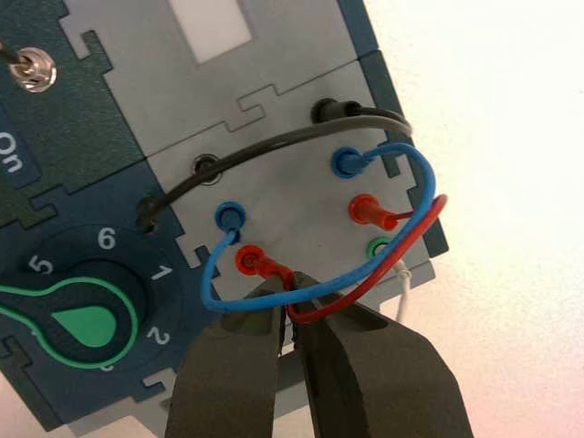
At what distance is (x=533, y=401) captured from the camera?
0.333 metres

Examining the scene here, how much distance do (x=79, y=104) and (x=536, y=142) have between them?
284 millimetres

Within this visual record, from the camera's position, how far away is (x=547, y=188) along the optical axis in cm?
28.8

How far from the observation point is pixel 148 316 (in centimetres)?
17.9

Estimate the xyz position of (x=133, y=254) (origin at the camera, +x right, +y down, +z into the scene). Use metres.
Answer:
(-0.072, 0.016, 0.171)

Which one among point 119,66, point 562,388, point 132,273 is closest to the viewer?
point 119,66

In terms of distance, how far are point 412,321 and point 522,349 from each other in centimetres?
9.7

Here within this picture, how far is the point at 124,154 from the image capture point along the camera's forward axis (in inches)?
6.32

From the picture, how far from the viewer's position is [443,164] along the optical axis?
10.76 inches

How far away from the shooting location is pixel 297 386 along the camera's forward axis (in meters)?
0.199

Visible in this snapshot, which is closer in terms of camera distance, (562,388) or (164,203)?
(164,203)

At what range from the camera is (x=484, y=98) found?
0.868 ft

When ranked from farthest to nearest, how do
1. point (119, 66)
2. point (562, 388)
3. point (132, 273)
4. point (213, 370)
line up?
point (562, 388) → point (132, 273) → point (119, 66) → point (213, 370)

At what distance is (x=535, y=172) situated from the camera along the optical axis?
0.929 feet

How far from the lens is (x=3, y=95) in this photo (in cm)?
14.8

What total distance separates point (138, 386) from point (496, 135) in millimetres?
270

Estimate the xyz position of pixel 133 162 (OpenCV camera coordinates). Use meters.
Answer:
(-0.068, -0.024, 0.162)

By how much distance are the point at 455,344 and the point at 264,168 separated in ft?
0.759

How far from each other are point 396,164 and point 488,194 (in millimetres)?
139

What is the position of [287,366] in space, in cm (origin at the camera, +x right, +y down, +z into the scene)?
(-0.2, 7.6, 20.2)

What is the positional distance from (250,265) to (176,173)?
0.053 m

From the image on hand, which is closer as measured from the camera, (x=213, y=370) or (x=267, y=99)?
(x=213, y=370)

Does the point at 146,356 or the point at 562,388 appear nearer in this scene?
the point at 146,356
